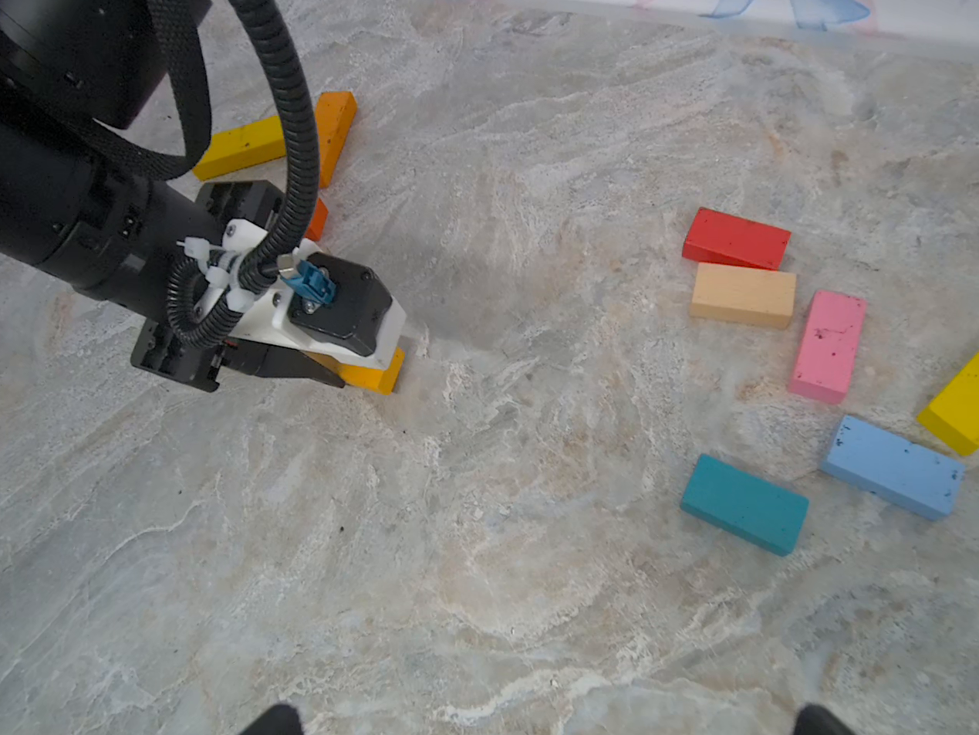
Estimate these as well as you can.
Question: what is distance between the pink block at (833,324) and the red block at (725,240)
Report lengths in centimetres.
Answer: 8.4 centimetres

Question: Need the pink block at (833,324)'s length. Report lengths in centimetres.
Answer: 6.4 centimetres

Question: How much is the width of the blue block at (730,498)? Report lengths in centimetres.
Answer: 3.2 centimetres

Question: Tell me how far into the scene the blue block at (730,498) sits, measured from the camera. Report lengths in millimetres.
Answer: 280 millimetres

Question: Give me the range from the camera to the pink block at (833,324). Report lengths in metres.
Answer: 0.306 metres

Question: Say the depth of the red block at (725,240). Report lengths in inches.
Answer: 13.3 inches

